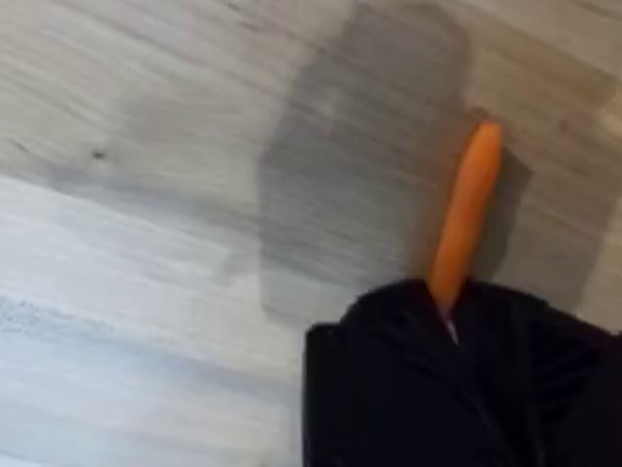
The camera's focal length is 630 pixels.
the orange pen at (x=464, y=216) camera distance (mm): 182
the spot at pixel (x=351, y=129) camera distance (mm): 171
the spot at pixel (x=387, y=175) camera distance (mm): 181
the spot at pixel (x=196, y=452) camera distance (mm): 256
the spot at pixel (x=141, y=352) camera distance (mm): 219
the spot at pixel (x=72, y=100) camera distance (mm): 161
